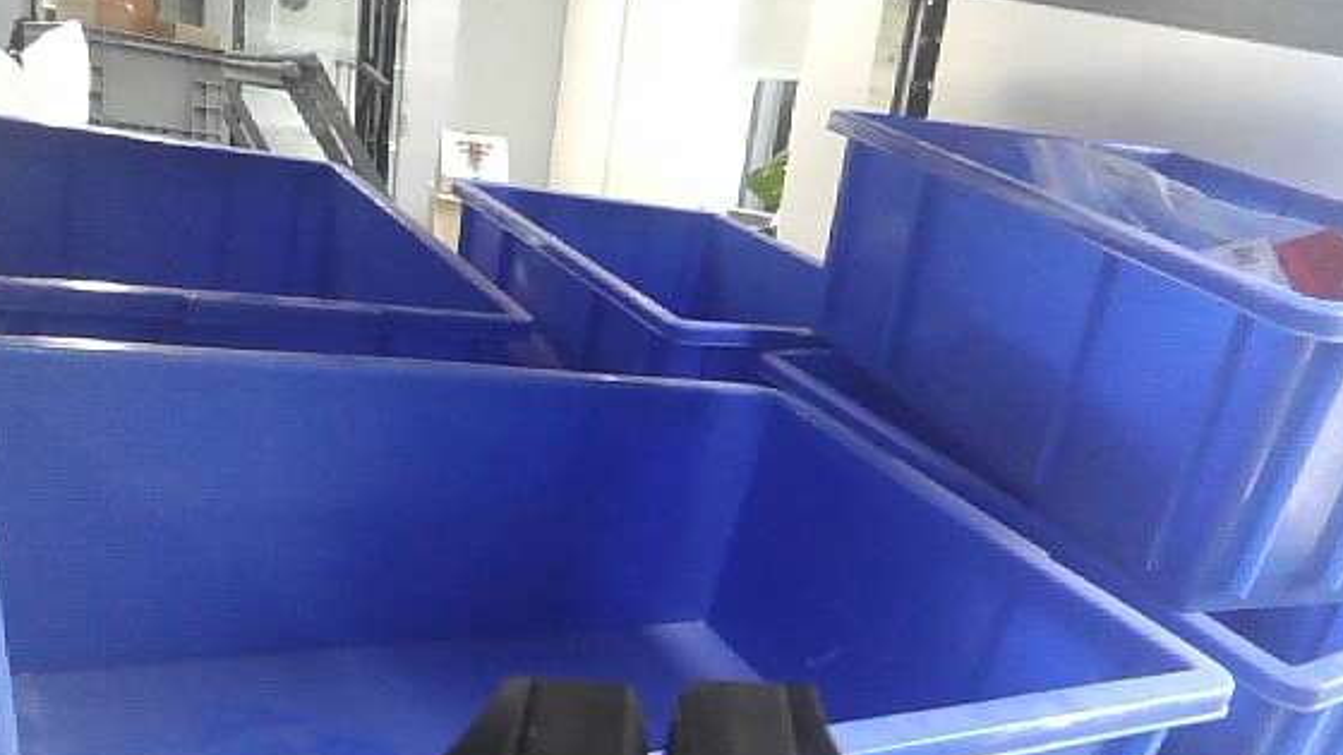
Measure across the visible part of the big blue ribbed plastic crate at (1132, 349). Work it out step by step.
Physical size ~ 17.5 cm
Edges: (1056, 523), (1179, 245)
Size in the image = sqrt((1179 - 1056)**2 + (523 - 245)**2) = 304 px
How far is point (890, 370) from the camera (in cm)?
85.8
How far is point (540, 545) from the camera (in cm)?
70.1
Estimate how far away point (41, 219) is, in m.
1.048
